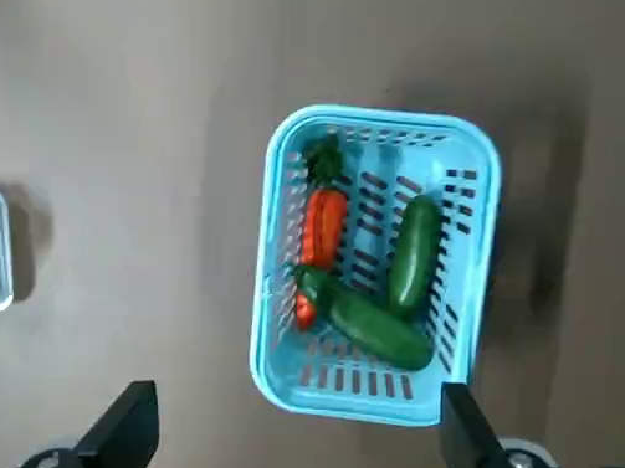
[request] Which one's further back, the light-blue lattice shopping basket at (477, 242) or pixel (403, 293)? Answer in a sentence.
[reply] It's pixel (403, 293).
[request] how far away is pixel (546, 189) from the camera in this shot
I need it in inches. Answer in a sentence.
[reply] It's 21.3 in away.
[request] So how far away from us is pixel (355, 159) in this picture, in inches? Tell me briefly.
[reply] About 21.8 in.
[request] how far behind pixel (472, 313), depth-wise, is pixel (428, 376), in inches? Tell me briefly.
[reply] Close to 2.5 in.
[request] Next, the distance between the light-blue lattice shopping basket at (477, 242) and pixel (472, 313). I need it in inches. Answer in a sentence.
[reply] My estimate is 2.5 in.
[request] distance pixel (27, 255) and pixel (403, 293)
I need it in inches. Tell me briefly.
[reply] Close to 18.2 in.
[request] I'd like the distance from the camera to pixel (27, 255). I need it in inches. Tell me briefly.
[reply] Depth: 24.0 in.
